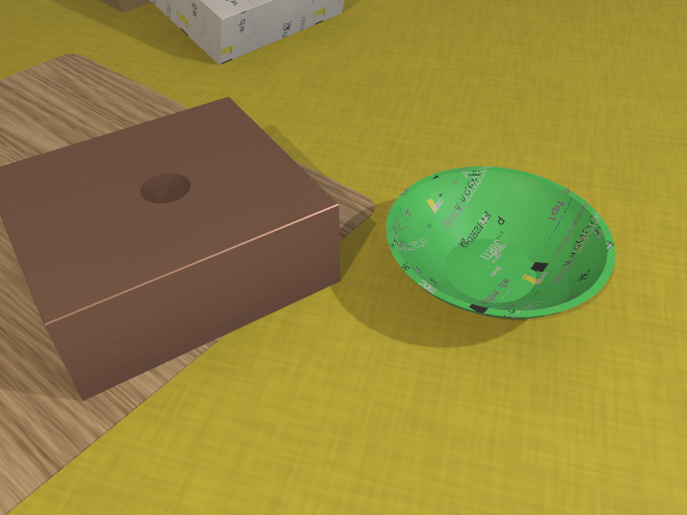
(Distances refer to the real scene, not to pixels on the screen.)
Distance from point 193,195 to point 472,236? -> 0.149 metres
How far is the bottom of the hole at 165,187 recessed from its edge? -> 0.015 metres
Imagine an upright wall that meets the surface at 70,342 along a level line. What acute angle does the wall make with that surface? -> 0 degrees
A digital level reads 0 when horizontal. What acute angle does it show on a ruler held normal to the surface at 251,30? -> 17 degrees
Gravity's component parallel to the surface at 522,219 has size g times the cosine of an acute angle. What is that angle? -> 51 degrees
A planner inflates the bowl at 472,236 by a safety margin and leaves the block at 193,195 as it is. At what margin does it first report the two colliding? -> 0.023 metres
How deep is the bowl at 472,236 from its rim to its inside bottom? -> 0.026 metres
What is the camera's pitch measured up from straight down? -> 46 degrees
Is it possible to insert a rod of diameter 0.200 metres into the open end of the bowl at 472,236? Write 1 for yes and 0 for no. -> 0
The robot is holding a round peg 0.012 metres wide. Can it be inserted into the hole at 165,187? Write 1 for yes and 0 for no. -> 1
